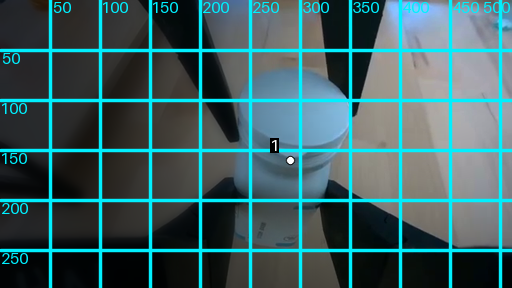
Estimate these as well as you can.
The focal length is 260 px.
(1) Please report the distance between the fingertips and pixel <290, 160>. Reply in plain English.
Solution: From the fingertips, the distance to pixel <290, 160> comes to 3.0 cm.
